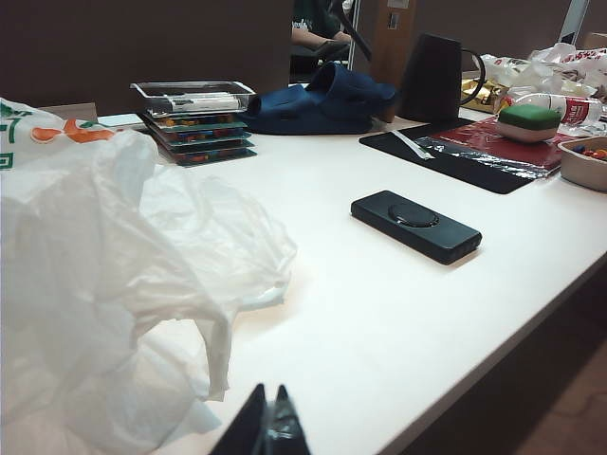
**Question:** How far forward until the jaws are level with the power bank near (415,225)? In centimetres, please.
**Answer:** 35.3 cm

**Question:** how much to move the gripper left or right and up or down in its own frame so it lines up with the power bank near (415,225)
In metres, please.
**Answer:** 0.120 m to the right, 0.147 m down

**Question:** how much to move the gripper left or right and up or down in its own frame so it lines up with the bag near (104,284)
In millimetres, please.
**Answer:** 88 mm to the left, 42 mm down

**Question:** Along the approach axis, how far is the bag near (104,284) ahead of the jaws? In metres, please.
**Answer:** 0.098 m

